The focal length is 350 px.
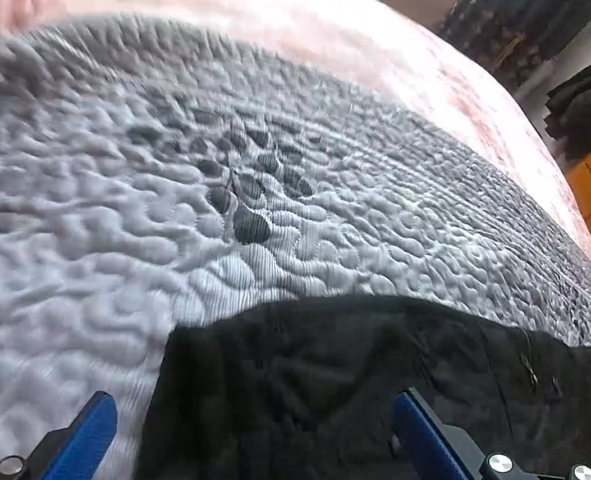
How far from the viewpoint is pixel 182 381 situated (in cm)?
15.6

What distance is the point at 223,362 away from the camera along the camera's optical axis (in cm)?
16.9

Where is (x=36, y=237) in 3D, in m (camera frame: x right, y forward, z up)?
(-0.149, 0.160, 0.007)

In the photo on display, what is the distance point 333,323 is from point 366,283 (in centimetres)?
5.6

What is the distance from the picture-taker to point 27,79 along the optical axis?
0.194 meters

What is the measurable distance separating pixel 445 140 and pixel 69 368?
0.516 metres

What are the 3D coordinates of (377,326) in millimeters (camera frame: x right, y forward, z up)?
(53, 210, -54)

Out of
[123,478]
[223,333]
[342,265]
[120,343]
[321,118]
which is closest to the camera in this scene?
[123,478]

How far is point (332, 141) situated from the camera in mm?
320

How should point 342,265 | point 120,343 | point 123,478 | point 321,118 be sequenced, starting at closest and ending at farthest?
point 123,478
point 120,343
point 342,265
point 321,118

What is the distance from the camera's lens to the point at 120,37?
0.257 meters

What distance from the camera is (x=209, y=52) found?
0.326 metres

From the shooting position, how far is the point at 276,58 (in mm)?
379

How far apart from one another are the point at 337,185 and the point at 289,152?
0.158 feet

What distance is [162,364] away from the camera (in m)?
0.157

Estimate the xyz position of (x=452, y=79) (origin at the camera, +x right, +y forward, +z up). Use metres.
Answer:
(0.404, 0.746, 0.418)

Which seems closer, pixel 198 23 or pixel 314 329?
pixel 314 329

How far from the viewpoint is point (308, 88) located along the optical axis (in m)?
0.361

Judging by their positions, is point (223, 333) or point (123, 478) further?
point (223, 333)

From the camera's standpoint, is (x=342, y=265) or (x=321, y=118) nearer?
(x=342, y=265)

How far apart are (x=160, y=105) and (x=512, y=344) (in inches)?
14.64

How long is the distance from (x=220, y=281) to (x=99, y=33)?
26.1 cm

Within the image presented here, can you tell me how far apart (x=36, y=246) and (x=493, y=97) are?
47.37 inches
